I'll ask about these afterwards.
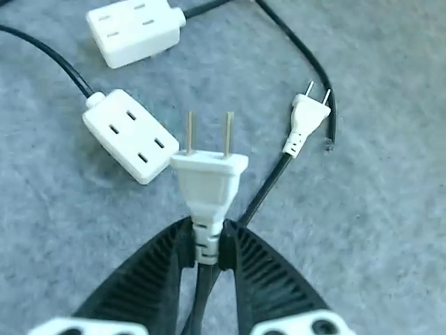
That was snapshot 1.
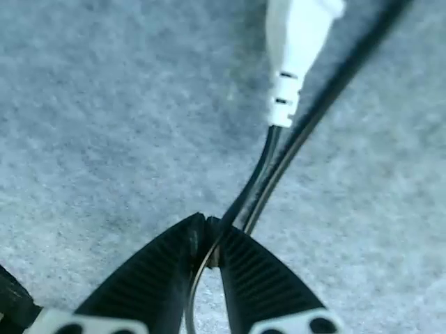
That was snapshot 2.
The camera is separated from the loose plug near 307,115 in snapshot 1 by 0.201 meters.
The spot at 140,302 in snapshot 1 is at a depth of 0.084 meters.
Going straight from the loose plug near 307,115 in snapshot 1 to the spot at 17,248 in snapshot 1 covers 0.182 meters.
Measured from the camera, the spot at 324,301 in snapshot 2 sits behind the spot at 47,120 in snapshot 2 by 0.052 meters.
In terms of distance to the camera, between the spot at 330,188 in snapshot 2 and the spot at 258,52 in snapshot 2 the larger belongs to the spot at 330,188 in snapshot 2.
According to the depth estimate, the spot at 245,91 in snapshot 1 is 0.208 meters from the camera.
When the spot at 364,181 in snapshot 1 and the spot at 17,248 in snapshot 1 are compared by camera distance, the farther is the spot at 364,181 in snapshot 1.
